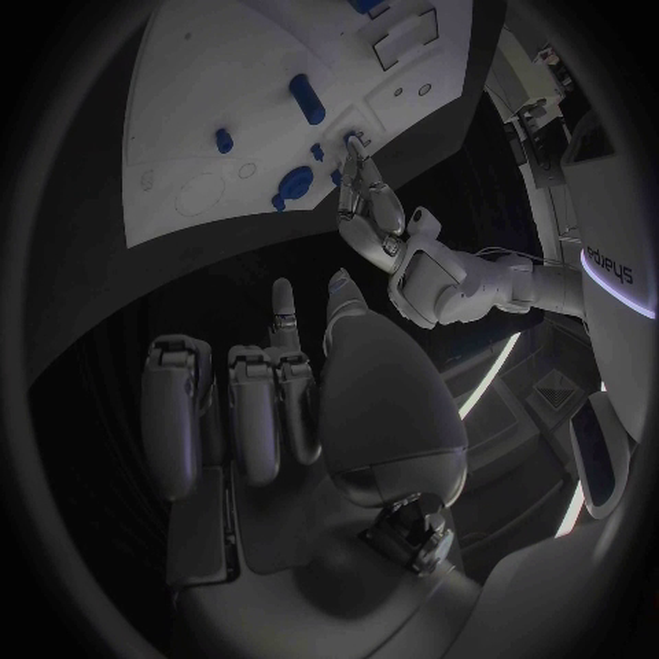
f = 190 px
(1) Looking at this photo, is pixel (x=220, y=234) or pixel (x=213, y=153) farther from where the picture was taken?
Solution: pixel (x=220, y=234)
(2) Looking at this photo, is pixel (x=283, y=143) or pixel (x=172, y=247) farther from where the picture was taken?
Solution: pixel (x=172, y=247)
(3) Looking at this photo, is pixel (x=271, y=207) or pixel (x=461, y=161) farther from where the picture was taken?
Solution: pixel (x=461, y=161)
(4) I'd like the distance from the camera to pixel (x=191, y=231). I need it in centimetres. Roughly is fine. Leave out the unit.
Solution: 21
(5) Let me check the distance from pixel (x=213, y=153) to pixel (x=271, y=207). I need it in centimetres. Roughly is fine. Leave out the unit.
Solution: 20
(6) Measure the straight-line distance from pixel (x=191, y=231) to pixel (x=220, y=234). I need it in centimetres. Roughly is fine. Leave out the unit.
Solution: 7
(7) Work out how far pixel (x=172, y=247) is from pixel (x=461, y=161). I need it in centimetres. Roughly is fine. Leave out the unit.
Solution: 165
